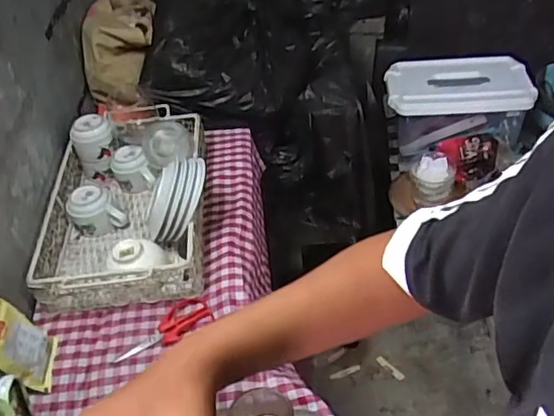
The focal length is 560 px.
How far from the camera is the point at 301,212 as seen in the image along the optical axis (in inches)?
55.94

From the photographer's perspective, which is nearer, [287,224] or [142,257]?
[142,257]

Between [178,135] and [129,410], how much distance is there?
79.4cm

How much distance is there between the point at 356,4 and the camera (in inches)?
64.53

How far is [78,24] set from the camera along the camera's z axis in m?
1.235

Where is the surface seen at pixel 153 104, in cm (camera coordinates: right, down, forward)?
(-24.5, -20.7, 113.1)

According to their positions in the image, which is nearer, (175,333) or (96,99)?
(175,333)

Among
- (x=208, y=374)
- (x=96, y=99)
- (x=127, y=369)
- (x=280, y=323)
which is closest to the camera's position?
(x=208, y=374)

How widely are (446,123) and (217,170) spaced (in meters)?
0.721

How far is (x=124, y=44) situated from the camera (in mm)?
1233

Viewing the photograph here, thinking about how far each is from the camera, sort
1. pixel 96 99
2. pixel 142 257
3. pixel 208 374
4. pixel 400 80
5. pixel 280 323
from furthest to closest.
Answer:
pixel 400 80, pixel 96 99, pixel 142 257, pixel 280 323, pixel 208 374

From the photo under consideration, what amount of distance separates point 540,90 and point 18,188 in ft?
4.294

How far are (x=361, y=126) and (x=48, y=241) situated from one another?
71.0 cm

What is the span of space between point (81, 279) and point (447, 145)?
1.021 meters

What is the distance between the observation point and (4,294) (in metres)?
0.819

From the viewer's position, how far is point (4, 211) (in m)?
0.859

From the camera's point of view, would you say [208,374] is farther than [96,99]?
No

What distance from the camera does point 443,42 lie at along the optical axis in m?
1.588

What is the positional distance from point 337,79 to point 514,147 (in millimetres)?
546

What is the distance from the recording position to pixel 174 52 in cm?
116.0

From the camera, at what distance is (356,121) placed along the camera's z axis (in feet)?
4.129

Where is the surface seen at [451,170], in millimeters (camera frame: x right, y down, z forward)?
(421, -91, 1343)

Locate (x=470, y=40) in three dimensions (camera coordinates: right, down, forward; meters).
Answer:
(0.550, -0.474, 1.581)
